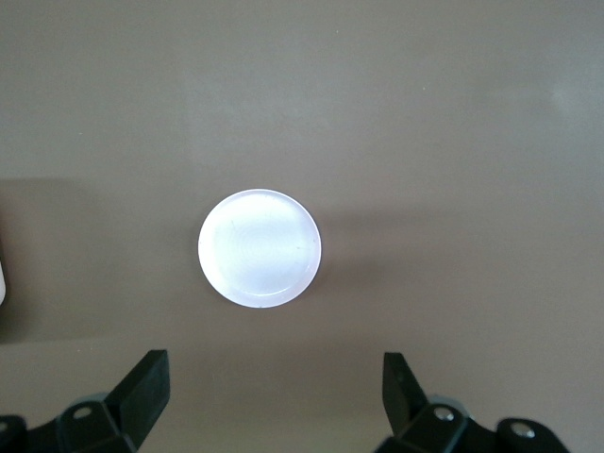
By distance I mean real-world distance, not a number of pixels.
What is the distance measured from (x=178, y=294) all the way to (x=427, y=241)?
0.41 m

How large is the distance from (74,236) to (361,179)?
45.0 cm

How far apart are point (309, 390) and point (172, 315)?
26.1cm

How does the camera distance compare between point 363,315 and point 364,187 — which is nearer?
point 364,187

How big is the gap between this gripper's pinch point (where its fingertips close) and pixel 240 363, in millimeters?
482

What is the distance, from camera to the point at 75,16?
501 millimetres

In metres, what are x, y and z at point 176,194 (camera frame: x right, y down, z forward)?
(-0.193, -0.050, 0.551)

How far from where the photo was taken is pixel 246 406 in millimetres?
621

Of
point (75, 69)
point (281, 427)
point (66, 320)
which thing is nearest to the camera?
point (75, 69)

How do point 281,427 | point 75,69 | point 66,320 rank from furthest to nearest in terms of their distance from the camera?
point 281,427
point 66,320
point 75,69

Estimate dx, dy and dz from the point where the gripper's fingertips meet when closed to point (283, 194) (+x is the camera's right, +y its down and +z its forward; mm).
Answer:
(-20, -109, 378)

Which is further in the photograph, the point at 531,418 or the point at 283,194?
the point at 531,418

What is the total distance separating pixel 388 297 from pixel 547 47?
442 millimetres

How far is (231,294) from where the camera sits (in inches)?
22.47

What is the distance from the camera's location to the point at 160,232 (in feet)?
1.84

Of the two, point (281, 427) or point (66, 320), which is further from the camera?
point (281, 427)

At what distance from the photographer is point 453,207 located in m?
0.57

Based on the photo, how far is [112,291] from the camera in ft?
1.89

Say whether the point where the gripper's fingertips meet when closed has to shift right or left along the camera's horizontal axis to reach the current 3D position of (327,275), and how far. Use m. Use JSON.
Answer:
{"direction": "right", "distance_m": 0.048}

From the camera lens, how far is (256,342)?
0.60 metres

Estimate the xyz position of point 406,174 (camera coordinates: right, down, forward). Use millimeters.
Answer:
(156, -83, 558)

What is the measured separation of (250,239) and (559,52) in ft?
1.76

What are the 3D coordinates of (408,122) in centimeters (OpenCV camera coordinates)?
(15.5, -15.8, 54.3)

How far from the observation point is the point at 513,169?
0.56m

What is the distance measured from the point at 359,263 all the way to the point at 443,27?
0.37 metres

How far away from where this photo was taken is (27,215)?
549 mm

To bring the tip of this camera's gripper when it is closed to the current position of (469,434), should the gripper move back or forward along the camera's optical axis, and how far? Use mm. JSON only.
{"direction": "back", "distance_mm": 64}
